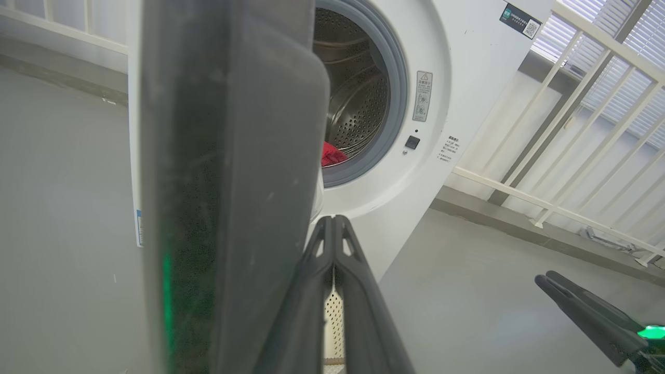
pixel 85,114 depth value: 100.7 cm
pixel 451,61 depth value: 38.6 cm
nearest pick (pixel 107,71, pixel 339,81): pixel 339,81
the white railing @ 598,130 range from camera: 129.9 cm
